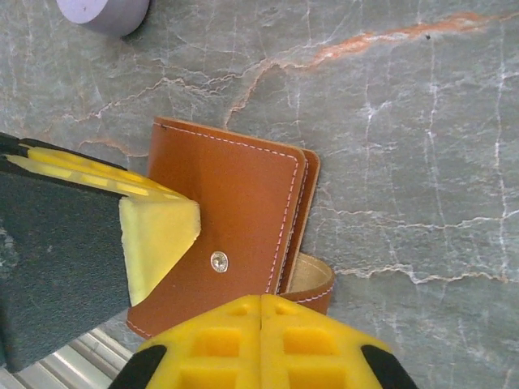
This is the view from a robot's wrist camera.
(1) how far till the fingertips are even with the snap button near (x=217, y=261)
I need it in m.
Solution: Around 0.038 m forward.
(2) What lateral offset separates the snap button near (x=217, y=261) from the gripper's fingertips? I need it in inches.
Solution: Probably 0.8 in left.
